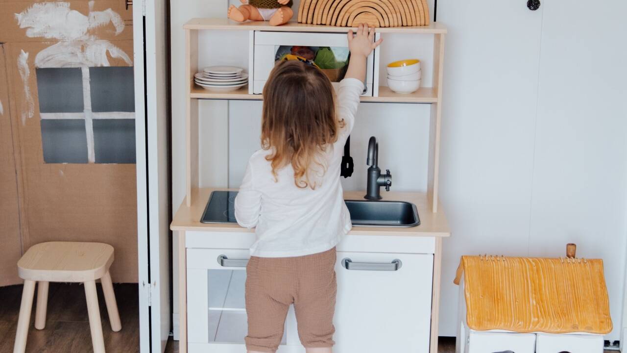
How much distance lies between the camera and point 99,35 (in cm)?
288

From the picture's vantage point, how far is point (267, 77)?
2.45 meters

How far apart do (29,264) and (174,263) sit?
549 mm

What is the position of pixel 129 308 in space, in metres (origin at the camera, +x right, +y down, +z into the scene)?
(-0.84, 0.60, 3.23)

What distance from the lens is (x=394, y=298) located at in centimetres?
244

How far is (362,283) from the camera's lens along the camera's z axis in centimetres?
243

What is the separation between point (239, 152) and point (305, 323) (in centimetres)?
83

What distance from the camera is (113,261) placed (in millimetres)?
3051

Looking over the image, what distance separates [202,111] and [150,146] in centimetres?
29

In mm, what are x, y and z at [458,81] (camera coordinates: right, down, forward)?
(556, -364, 2730)

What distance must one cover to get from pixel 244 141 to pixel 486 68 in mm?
975

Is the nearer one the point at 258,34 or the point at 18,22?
the point at 258,34

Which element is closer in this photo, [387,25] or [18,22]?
[387,25]

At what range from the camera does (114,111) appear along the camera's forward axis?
296cm

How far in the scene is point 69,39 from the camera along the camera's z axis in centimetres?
288

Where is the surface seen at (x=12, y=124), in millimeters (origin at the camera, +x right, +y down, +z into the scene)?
(-1255, -216, 2969)

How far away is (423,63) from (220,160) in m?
0.88

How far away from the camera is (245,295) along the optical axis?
2264mm

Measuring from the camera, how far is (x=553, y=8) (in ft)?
8.74

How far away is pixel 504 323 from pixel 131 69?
176 centimetres
